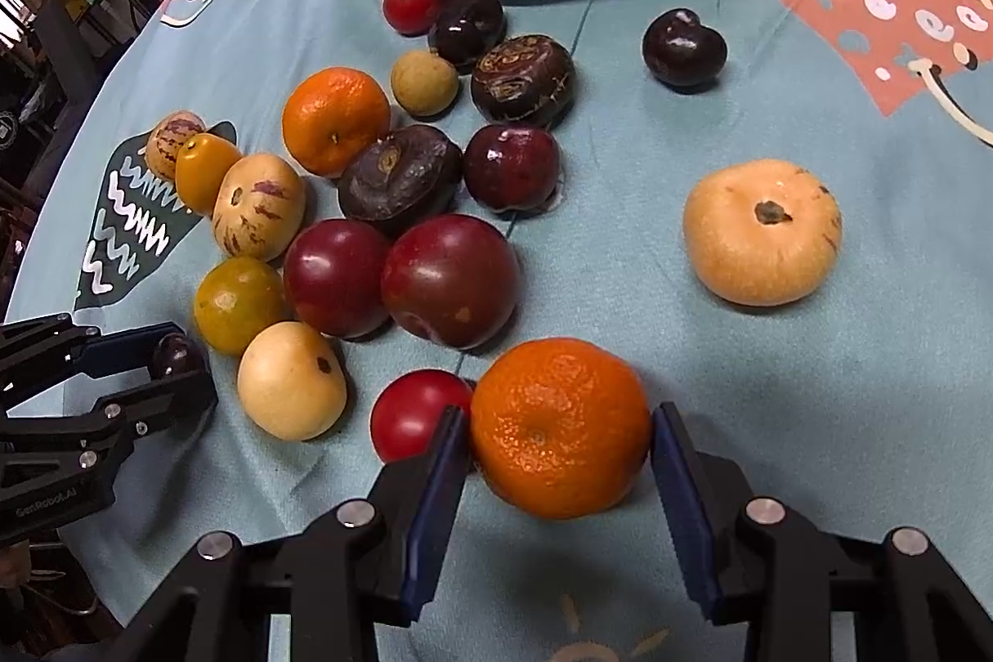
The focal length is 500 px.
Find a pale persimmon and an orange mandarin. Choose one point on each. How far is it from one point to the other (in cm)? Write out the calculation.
Pale persimmon: at (762, 230), depth ~ 12.5 cm
Orange mandarin: at (561, 428), depth ~ 10.5 cm
Gap across the image ~ 7.0 cm
Depth gap = 12.5 - 10.5 = 2.0 cm
Straight-line distance = sqrt(gap across the image**2 + depth gap**2) = sqrt(7.0**2 + 2.0**2) = 7.3 cm
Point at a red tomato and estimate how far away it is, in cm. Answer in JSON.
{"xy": [417, 414], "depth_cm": 12.8}
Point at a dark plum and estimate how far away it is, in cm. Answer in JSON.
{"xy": [685, 49], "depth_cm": 16.2}
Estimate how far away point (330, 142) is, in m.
0.170
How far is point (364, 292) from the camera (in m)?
0.146
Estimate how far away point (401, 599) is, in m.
0.063
